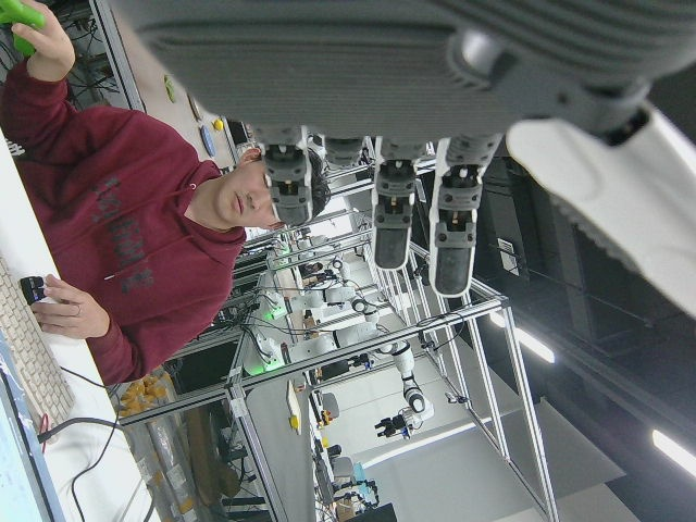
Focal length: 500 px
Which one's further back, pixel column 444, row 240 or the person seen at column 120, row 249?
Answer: The person seen at column 120, row 249.
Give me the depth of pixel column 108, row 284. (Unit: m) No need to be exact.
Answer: ~1.15m.
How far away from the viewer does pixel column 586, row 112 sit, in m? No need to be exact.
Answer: ~0.07m.
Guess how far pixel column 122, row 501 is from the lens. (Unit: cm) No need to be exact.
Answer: ~100cm.
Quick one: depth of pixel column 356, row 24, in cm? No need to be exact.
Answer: ~7cm.
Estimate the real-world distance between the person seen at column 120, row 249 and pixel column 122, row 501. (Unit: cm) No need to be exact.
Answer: ~53cm.
